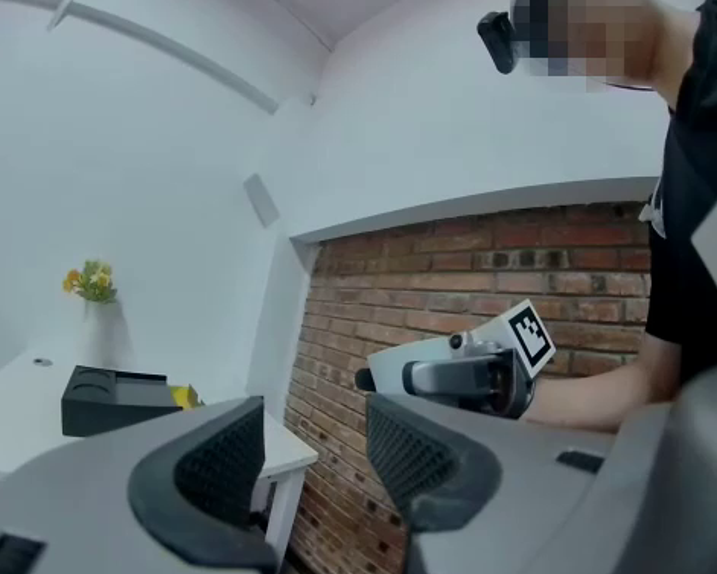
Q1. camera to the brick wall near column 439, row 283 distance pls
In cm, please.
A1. Depth: 64.4 cm.

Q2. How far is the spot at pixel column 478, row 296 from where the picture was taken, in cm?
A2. Looks like 57.0 cm.

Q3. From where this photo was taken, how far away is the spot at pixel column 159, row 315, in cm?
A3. Around 63.2 cm.

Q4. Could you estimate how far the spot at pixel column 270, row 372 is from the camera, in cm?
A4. Approximately 84.5 cm.

